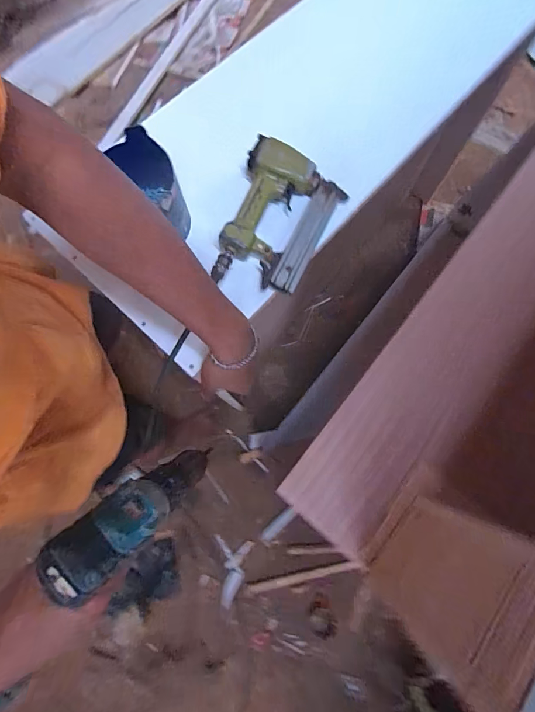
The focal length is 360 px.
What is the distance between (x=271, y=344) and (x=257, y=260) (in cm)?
83.1

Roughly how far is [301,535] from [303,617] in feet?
0.70

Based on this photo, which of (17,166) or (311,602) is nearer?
(17,166)

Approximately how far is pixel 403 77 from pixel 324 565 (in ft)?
5.06

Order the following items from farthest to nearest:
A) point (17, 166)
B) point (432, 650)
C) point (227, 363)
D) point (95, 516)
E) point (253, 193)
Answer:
1. point (432, 650)
2. point (253, 193)
3. point (227, 363)
4. point (95, 516)
5. point (17, 166)

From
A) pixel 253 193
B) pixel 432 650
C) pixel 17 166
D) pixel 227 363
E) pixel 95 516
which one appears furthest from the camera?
pixel 432 650

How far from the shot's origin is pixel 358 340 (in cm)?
133.3

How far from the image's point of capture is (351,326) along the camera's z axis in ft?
4.43

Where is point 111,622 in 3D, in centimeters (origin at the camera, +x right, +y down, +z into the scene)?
(-46.2, 78.8, 119.2)

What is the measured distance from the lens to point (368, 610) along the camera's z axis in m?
1.16

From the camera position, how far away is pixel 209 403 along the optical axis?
1.33 meters

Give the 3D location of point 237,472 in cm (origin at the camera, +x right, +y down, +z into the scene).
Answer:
(-9.8, 38.3, 126.8)

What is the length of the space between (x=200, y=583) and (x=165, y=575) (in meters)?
0.11

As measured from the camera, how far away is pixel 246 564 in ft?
4.06

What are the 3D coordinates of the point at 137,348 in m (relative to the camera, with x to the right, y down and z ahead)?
(-0.459, -0.035, 1.303)

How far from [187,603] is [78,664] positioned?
0.31 meters

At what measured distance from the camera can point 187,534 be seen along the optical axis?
4.167ft

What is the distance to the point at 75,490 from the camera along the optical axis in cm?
50.0

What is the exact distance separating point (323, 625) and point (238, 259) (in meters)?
1.15

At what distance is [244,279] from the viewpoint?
55.9cm

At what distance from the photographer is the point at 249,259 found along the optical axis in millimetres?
555

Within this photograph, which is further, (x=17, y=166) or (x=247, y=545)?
(x=247, y=545)
